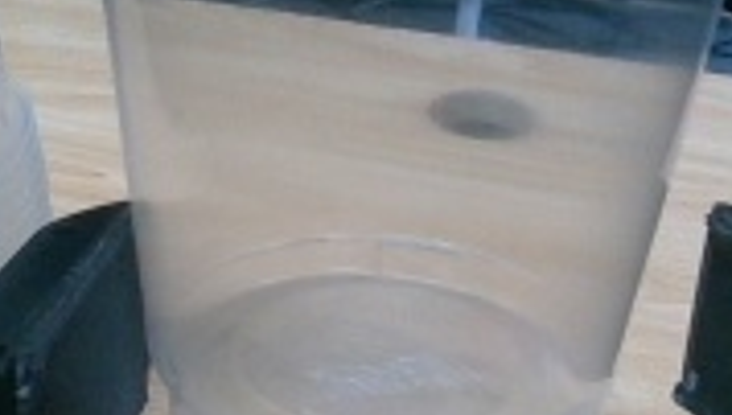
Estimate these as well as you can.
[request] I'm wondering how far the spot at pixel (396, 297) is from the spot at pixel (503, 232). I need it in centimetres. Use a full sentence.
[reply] Going straight from the spot at pixel (503, 232) to the spot at pixel (396, 297) covers 1.1cm.
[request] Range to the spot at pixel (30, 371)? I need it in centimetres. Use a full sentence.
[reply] The estimated depth of the spot at pixel (30, 371) from the camera is 6.6cm.
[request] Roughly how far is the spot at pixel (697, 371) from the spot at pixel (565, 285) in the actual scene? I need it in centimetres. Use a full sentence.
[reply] distance from the spot at pixel (697, 371) to the spot at pixel (565, 285) is roughly 3.4cm
